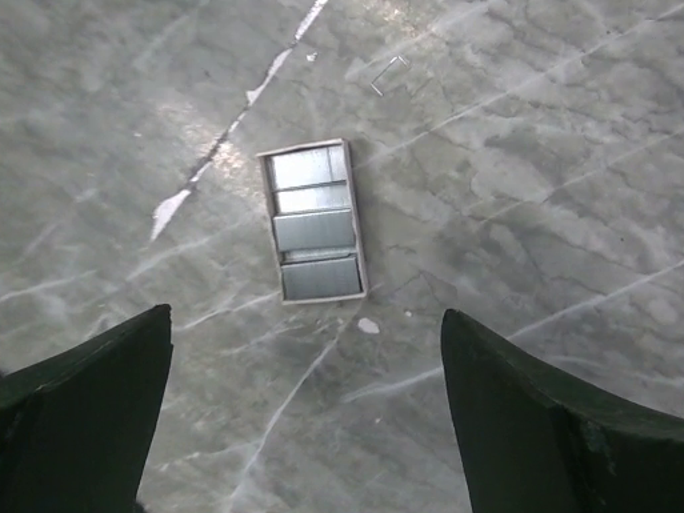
| measured distance pixel 344,9 to pixel 658,133 (inches) | 4.2 |
| extra depth of pixel 344,9 over pixel 51,381 (inches) | 3.3 |
| viewer distance to pixel 658,133 (inches) | 6.5 |
| farther from camera (pixel 592,499 vs pixel 356,187) | pixel 356,187 |
| pixel 346,252 distance from lens (inches) | 7.4 |
| pixel 659,149 camera depth (inches) | 6.6 |
